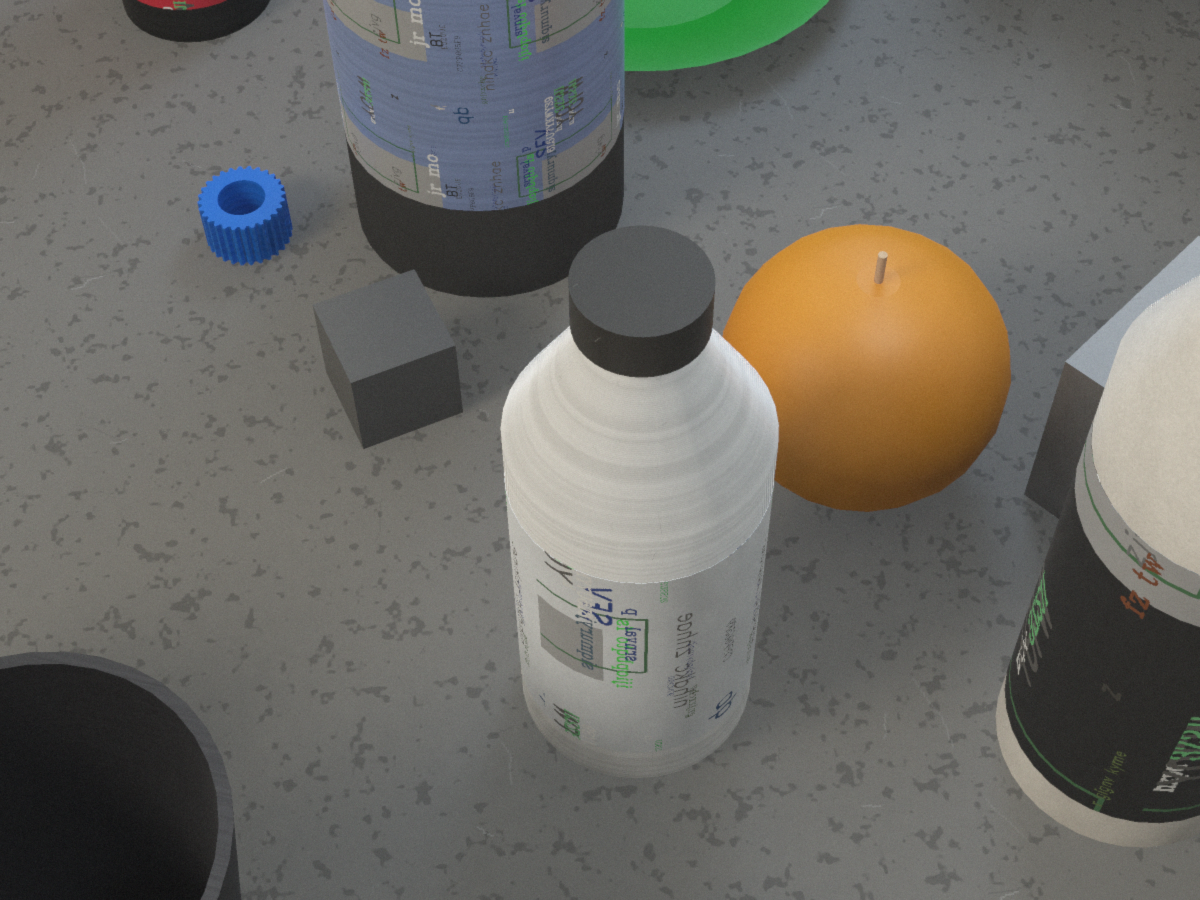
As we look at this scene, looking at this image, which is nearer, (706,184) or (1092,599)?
(1092,599)

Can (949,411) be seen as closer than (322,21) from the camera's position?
Yes

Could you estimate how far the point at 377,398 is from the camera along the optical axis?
542mm

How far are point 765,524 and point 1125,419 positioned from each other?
0.090m

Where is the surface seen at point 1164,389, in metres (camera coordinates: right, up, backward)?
(0.112, 0.012, -0.369)

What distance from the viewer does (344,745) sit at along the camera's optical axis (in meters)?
0.500

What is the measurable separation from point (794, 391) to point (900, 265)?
0.045m

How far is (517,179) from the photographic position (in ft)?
1.809

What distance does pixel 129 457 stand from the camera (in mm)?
557

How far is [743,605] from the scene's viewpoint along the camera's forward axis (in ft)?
1.465

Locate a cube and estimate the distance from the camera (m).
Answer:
(389, 358), 0.537 m

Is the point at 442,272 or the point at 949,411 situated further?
the point at 442,272

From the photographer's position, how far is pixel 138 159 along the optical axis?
2.064 feet

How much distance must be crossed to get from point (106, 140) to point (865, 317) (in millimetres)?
287

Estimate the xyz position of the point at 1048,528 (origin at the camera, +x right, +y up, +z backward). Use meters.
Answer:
(0.130, -0.023, -0.539)

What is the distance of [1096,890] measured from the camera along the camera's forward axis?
1.558 ft

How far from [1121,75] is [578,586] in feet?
1.099

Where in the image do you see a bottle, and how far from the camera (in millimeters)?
[638,512], 398 millimeters

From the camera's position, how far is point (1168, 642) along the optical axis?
404 millimetres
